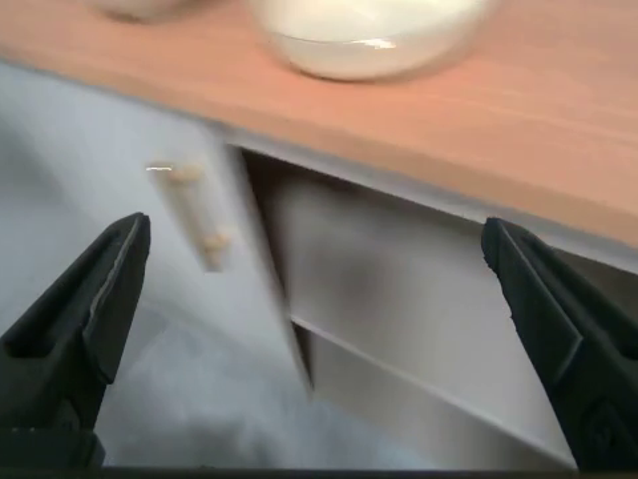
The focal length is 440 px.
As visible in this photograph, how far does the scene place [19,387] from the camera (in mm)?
63

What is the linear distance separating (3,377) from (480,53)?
0.311m

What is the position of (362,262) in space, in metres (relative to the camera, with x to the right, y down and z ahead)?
(0.061, 0.033, 0.627)

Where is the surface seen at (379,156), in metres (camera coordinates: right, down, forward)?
(0.031, -0.044, 0.230)

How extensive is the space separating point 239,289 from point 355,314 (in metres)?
0.158

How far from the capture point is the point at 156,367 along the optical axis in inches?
39.06

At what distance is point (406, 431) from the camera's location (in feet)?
2.367

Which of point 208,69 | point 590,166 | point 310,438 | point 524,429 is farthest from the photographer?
point 310,438

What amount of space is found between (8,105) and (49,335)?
0.527m

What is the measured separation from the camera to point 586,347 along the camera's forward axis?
8.3 centimetres

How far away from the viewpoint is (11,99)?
0.454 meters

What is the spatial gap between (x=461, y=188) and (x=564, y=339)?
13.5 centimetres

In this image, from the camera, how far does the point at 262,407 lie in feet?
3.007

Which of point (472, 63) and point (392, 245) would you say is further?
point (392, 245)

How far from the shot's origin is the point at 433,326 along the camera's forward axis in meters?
0.556

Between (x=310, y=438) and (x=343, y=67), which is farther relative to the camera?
(x=310, y=438)

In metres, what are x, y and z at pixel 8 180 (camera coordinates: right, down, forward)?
(-0.440, -0.084, 0.582)

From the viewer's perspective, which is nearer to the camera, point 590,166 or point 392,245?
point 590,166

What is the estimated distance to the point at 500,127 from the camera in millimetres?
236

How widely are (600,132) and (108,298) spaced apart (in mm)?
245

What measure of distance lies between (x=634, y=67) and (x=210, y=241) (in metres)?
0.355

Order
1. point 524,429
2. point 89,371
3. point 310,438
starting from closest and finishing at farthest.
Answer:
point 89,371, point 524,429, point 310,438

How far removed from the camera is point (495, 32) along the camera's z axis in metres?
0.312
